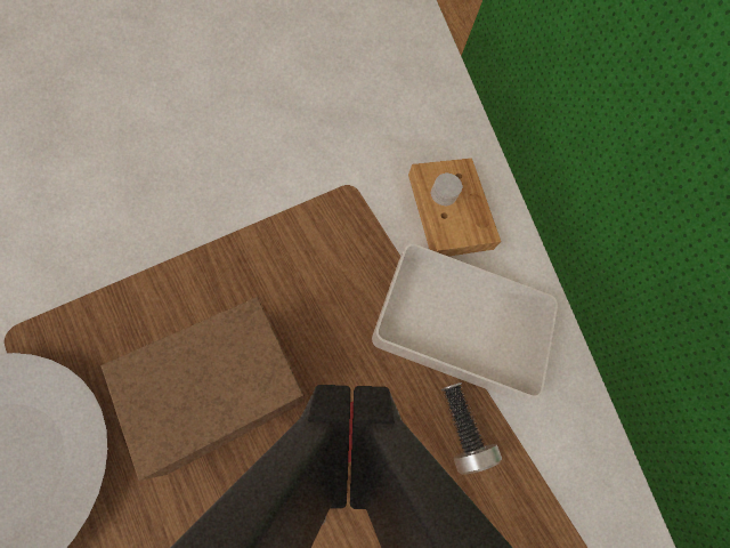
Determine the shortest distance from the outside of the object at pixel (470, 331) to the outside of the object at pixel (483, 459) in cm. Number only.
0.8
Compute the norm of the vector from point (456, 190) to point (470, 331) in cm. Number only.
14.2
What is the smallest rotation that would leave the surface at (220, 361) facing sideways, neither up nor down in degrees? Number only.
90
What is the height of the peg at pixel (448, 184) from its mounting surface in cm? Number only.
1.7
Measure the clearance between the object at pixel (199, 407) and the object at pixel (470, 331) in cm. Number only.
7.9
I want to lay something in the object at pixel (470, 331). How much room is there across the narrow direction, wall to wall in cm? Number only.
9.7
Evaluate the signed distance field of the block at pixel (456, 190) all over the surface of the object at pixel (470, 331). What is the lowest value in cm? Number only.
0.7
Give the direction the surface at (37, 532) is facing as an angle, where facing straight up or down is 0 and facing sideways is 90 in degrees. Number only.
26
